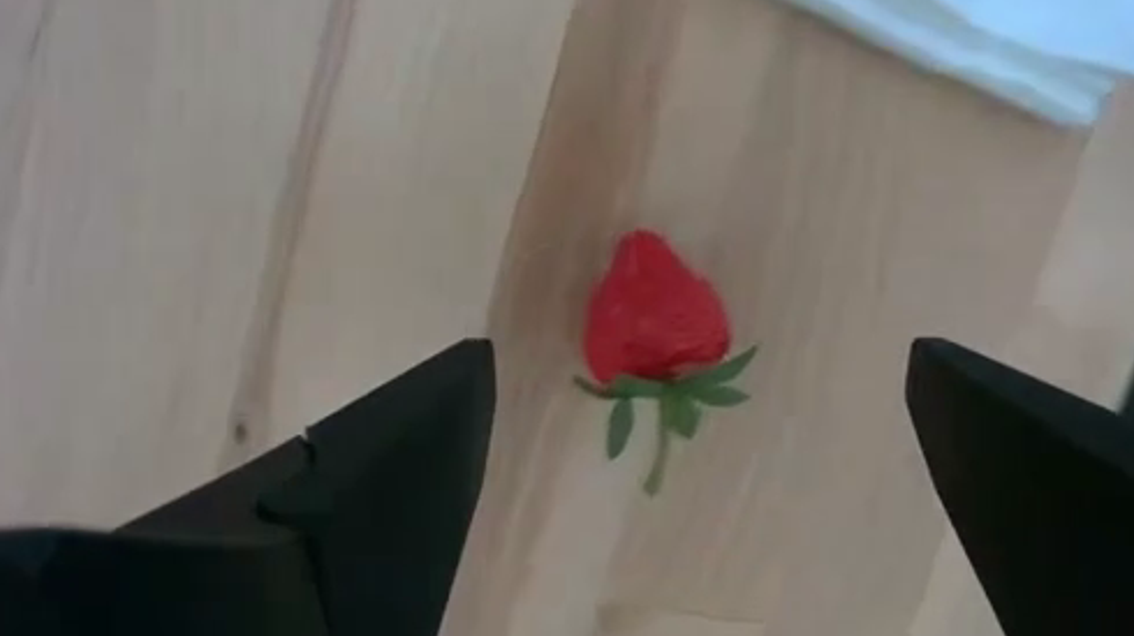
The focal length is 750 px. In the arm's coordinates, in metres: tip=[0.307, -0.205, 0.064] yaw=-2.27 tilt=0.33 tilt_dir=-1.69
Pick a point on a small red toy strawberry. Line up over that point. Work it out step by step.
Small red toy strawberry: pixel (658, 329)
Spot straight below the gripper: (632, 308)
Offset right in the image ≈ 0.005 m
Offset up in the image ≈ -0.004 m
Image right, in the arm's axes = (cos(yaw), sin(yaw)) = (cos(-2.27), sin(-2.27)) = (-0.644, -0.765)
Image up, in the arm's axes = (-sin(yaw), cos(yaw)) = (0.765, -0.644)
Move = offset right · image right + offset up · image up = 0.005 · (-0.644, -0.765) + (-0.004) · (0.765, -0.644) = (-0.006, -0.001) m
Target = tip + move = (0.307, -0.205) + (-0.006, -0.001) = (0.301, -0.206) m
Length of the move = √((-0.006)² + (-0.001)²) = 0.006 m
Lined up before moving (within 0.02 m)? 0.006 < 0.02, so yes
